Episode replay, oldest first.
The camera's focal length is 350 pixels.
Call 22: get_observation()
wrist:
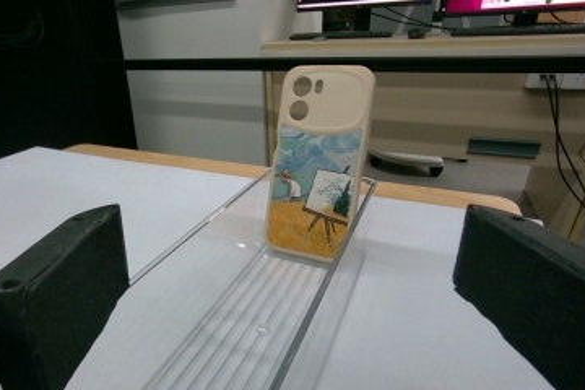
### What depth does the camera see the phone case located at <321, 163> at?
30.4 cm.

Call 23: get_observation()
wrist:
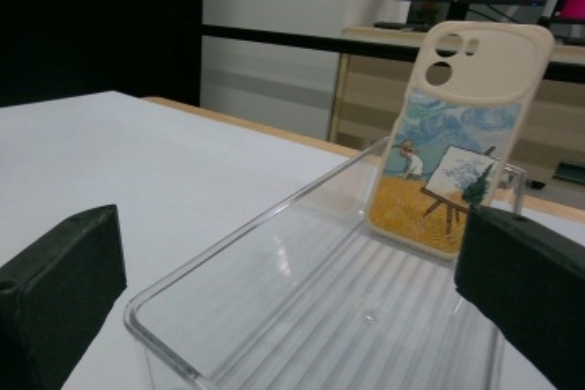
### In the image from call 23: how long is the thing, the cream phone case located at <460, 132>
16.5 cm.

